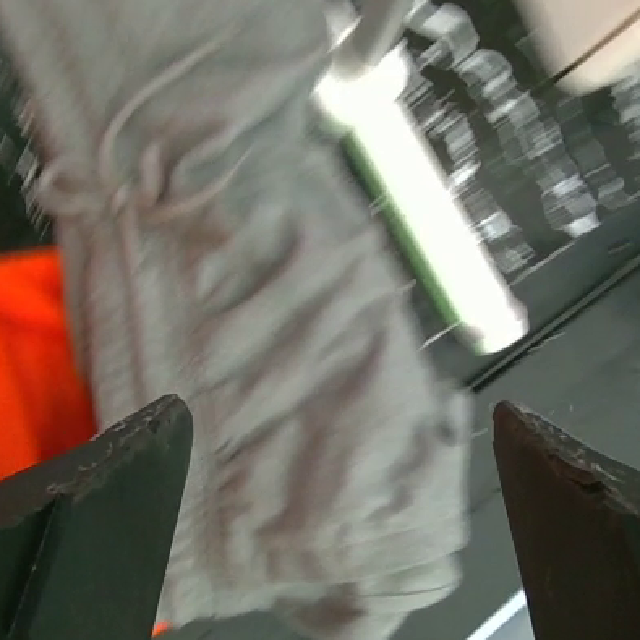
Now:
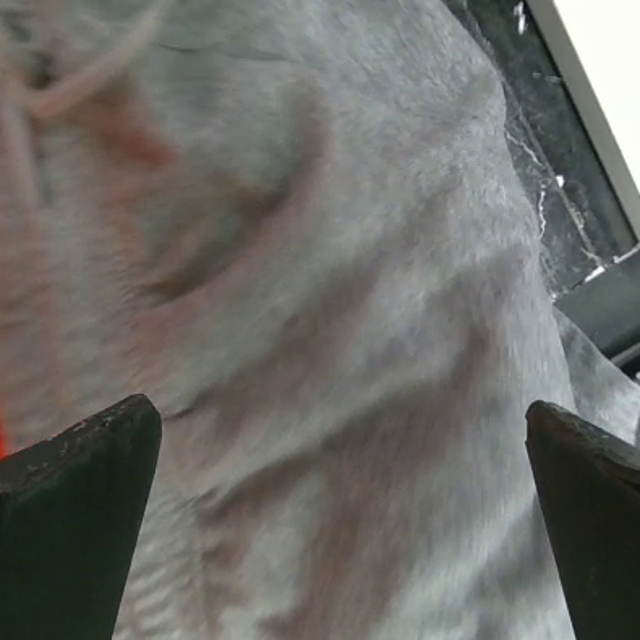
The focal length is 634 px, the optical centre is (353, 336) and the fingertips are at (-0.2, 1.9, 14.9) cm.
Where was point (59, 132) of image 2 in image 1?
[156, 231]
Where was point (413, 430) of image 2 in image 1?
[347, 387]
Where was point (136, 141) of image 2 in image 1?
[209, 234]
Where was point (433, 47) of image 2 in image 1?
[341, 208]
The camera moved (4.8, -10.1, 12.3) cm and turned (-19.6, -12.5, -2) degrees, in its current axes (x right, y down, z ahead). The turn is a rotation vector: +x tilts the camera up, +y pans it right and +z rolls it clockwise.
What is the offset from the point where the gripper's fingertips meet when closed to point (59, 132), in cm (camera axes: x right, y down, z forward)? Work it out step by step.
In image 1: (156, 231)
Lens distortion: small
Without the rotation = (156, 231) rotated by (19.6, 12.5, 2) degrees = (294, -11)
Shift in x = 294 − 59 = 235 px
Pixels from centre = 294 − 353 = -59 px
Depth = (focal length × move right − pixels from centre × move ahead) ÷ shift = (634 × 4.8 − (-59) × 12.3) ÷ 235 = (3043.2 − (-725.7)) ÷ 235 = 3768.9 ÷ 235 = 16.0 cm
Right of the camera = (x − centre x) × depth ÷ focal length = (59 − 353) × 16.0 ÷ 634 = -7.4 cm
Down from the camera = (y − centre y) × depth ÷ focal length = (132 − 336) × 16.0 ÷ 634 = -5.1 cm
Offset = (right, down, depth) − fingertips = (-7.4, -5.1, 16.0) − (-0.2, 1.9, 14.9) = (-7.2, -7.0, 1.1) cm
Between the fingers? no
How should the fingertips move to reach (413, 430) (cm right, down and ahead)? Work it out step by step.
In image 1: (347, 387)
Lens distortion: small
Without the rotation = (347, 387) rotated by (19.6, 12.5, 2) degrees = (493, 166)
Shift in y = 166 − 430 = -264 px
Pixels from centre = 166 − 336 = -170 px
Depth = (focal length × move down − pixels from centre × move ahead) ÷ shift = (634 × (-10.1) − (-170) × 12.3) ÷ (-264) = (-6403.4 − (-2091)) ÷ (-264) = -4312.4 ÷ (-264) = 16.3 cm
Right of the camera = (x − centre x) × depth ÷ focal length = (413 − 353) × 16.3 ÷ 634 = 1.5 cm
Down from the camera = (y − centre y) × depth ÷ focal length = (430 − 336) × 16.3 ÷ 634 = 2.4 cm
Offset = (right, down, depth) − fingertips = (1.5, 2.4, 16.3) − (-0.2, 1.9, 14.9) = (1.7, 0.5, 1.4) cm
Between the fingers? maybe
